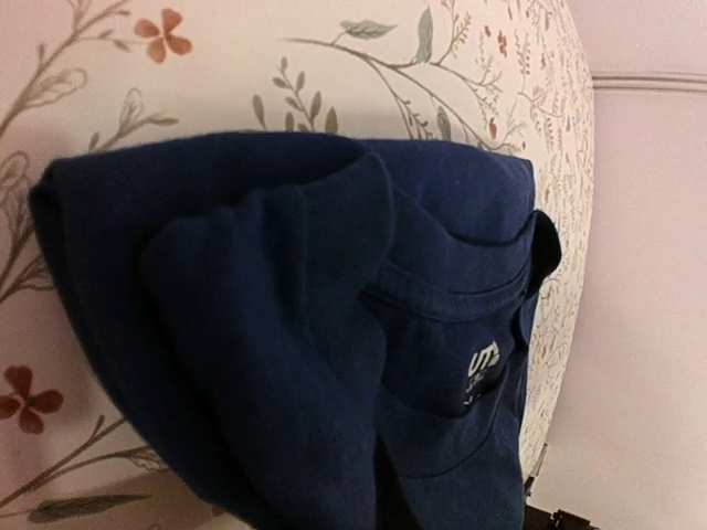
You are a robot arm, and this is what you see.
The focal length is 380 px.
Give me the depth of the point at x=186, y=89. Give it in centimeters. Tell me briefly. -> 6.6 centimeters.
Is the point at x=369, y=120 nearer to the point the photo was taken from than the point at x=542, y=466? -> yes
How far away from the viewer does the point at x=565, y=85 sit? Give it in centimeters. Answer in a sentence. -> The camera is 32.8 centimeters from the point at x=565, y=85.
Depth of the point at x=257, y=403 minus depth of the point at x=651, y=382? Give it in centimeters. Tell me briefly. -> -44.2 centimeters, approximately.
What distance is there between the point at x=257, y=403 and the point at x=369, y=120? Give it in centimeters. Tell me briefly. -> ~8.5 centimeters
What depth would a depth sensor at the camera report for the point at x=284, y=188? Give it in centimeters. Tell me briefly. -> Roughly 6.9 centimeters.
